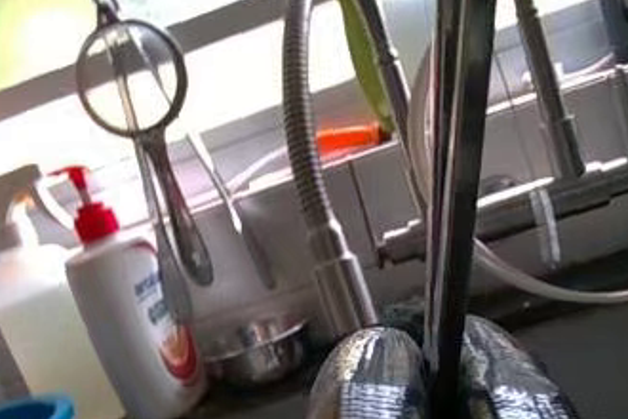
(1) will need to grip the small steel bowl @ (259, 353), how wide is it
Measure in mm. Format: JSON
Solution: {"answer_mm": 75}
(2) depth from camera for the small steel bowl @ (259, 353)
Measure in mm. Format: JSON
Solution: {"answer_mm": 541}
